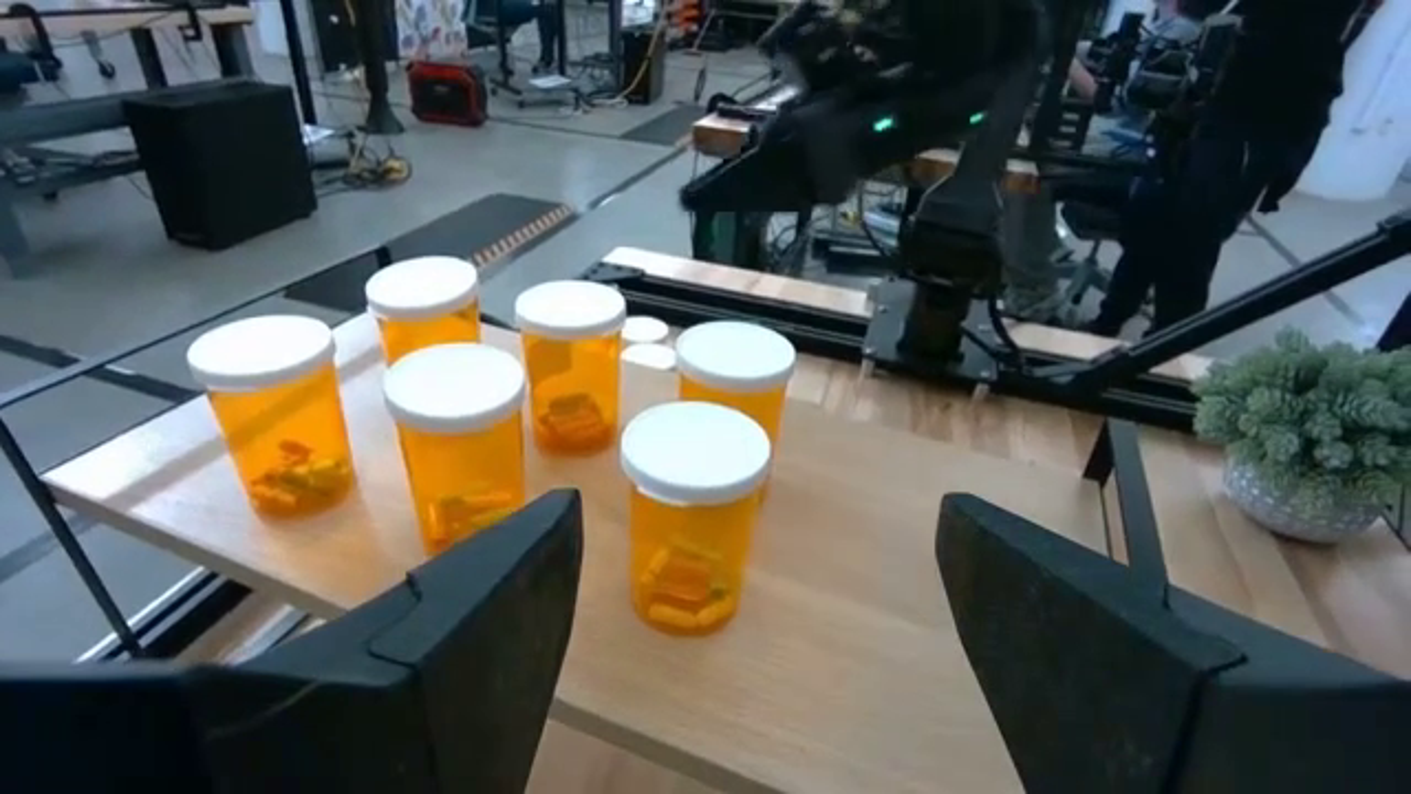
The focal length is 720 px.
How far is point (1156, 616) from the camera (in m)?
0.067
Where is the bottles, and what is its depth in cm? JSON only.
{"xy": [695, 512], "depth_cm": 20.4}
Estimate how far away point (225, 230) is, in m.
2.883
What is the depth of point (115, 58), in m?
3.344
